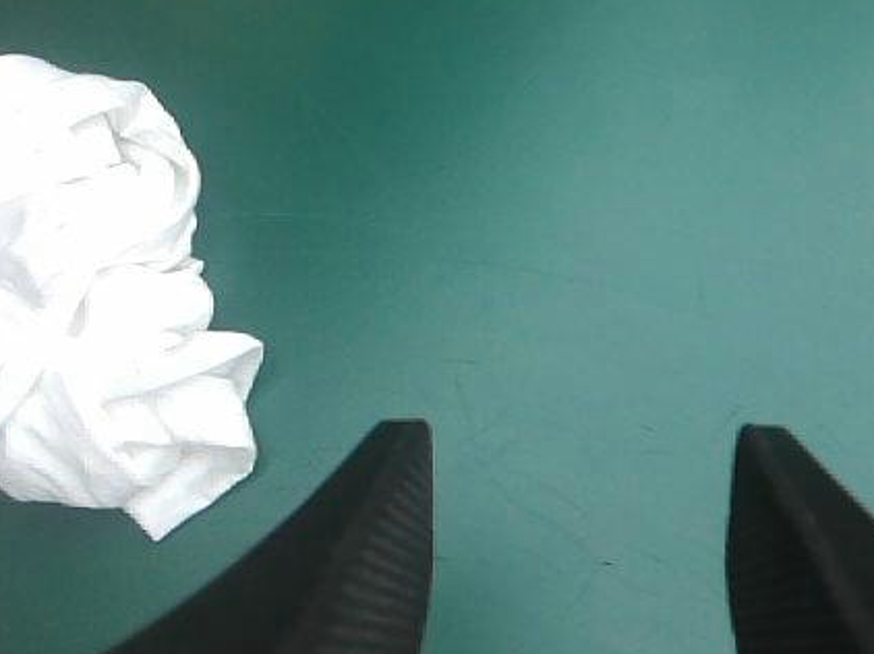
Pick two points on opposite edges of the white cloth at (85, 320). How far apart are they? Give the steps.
Physical span: about 17.6 cm
Endpoints: (85, 75), (85, 506)
Span in the image = 506 - 75 = 431 px
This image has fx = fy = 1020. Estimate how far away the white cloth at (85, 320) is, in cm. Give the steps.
Distance from the camera = focal length * physical span / span in the image = 1020 * 17.6 / 431 = 41.7 cm
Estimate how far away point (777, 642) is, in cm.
10.0
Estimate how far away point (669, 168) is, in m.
0.468
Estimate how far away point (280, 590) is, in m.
0.082
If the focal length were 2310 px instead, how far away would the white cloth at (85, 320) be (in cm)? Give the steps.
Distance from the camera = focal length * physical span / span in the image = 2310 * 17.6 / 431 = 94.3 cm
